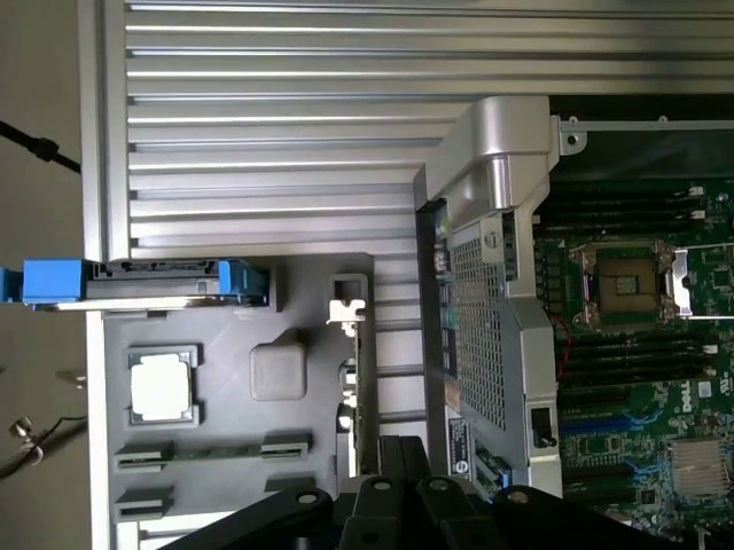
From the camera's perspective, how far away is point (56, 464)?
45.20 inches

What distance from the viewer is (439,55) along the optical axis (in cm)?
39.9

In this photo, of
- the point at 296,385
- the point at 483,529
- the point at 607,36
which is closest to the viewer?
the point at 483,529

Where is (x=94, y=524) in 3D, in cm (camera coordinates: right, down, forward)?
(-21.8, 19.6, 35.8)

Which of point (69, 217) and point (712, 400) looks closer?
point (712, 400)

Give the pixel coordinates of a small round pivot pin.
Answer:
[307,499]

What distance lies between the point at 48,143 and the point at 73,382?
0.67m

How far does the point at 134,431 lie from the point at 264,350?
196 mm

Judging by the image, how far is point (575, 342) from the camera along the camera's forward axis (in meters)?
0.38

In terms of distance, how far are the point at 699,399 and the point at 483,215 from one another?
0.30 metres

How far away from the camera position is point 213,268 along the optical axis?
22.4cm

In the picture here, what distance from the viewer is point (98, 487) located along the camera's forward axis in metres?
0.36

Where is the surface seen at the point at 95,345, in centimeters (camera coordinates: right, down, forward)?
(-21.8, 5.3, 36.2)

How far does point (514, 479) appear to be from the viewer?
0.24 m

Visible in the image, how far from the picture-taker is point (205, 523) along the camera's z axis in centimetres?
36.5

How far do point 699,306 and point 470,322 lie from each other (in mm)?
240

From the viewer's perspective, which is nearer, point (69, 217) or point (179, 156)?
point (179, 156)

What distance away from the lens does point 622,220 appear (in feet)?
1.27
